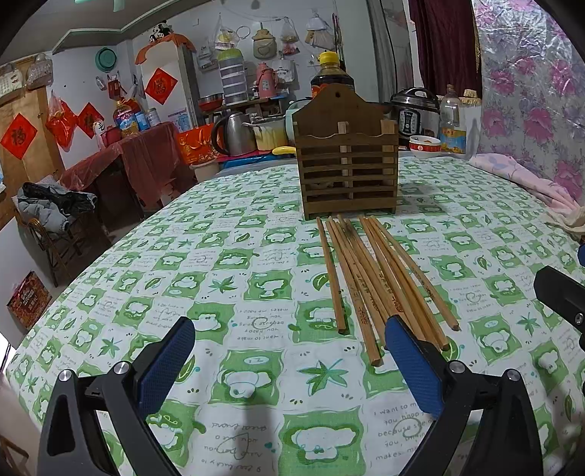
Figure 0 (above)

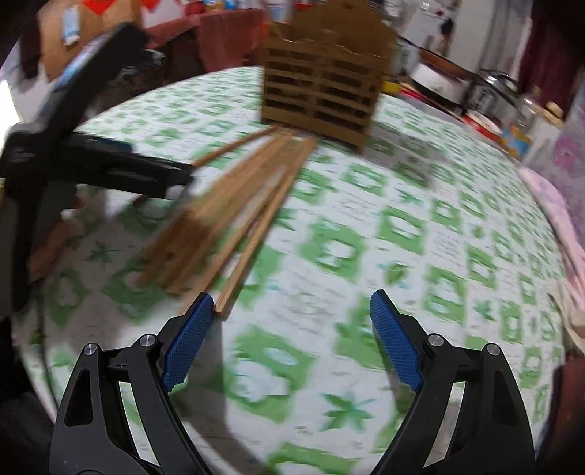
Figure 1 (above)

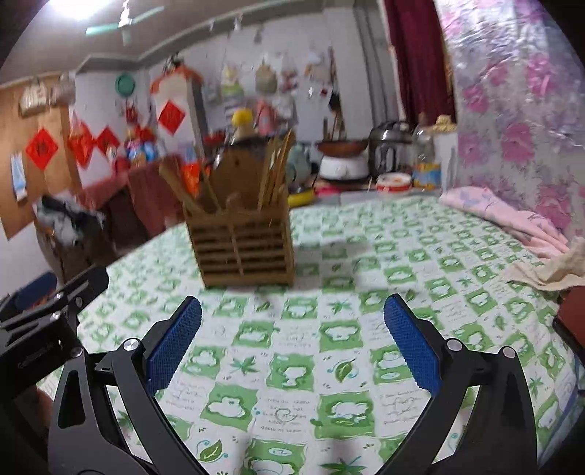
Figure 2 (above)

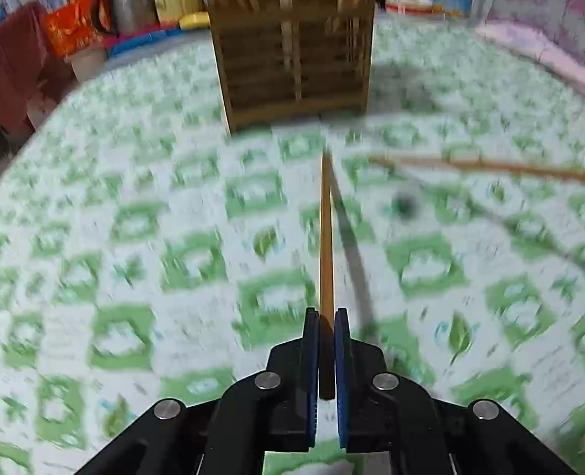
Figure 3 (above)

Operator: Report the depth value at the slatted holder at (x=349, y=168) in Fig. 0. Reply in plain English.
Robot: That's 30.4 centimeters.
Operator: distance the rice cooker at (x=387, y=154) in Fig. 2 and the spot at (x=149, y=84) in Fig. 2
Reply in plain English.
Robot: Around 329.8 centimeters.
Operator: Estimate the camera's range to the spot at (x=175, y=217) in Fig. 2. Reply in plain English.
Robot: Approximately 199.6 centimeters.
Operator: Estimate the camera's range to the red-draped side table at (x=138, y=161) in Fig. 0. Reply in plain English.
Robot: The red-draped side table at (x=138, y=161) in Fig. 0 sits about 138.5 centimeters away.
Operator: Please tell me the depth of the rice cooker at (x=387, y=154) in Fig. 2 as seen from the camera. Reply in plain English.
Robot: It's about 84.5 centimeters away.
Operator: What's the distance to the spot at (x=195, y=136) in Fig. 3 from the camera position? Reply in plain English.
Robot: Estimated at 29.7 centimeters.
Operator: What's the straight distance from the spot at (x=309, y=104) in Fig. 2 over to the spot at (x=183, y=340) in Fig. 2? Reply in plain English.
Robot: About 257.0 centimeters apart.
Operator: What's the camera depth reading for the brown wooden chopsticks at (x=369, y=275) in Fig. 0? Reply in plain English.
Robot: 20.6 centimeters from the camera.
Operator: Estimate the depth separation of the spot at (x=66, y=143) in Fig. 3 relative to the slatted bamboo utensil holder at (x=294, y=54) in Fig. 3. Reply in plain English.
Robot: It's 8.3 centimeters deeper.
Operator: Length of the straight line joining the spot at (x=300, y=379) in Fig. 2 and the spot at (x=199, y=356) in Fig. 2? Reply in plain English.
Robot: It's about 11.1 centimeters.
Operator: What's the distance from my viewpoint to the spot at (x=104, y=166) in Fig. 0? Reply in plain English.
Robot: Roughly 121.7 centimeters.
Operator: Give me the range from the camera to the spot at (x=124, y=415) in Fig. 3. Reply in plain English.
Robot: 13.3 centimeters or so.
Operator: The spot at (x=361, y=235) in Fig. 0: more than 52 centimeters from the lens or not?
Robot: No
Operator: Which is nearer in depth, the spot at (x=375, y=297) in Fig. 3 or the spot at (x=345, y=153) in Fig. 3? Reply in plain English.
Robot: The spot at (x=375, y=297) in Fig. 3 is the nearer one.
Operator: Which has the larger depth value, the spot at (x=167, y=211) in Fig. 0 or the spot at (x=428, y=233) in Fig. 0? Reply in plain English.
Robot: That's the spot at (x=167, y=211) in Fig. 0.
